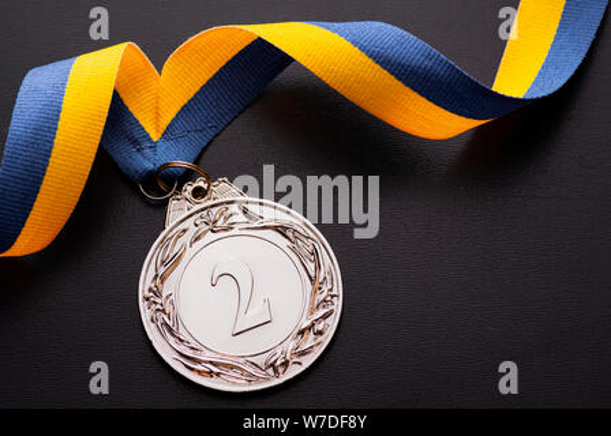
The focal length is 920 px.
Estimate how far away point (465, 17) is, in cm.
25.6
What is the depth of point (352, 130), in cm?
24.2
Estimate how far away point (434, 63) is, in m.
0.234
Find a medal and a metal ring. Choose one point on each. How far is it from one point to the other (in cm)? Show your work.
Medal: pixel (239, 288), depth: about 22.5 cm
Metal ring: pixel (180, 165), depth: about 23.2 cm
Difference across the image: about 3.4 cm
Depth difference = 23.2 - 22.5 = 0.7 cm
Total distance = sqrt(difference across the image^2 + depth difference^2) = sqrt(3.4^2 + 0.7^2) = 3.5 cm
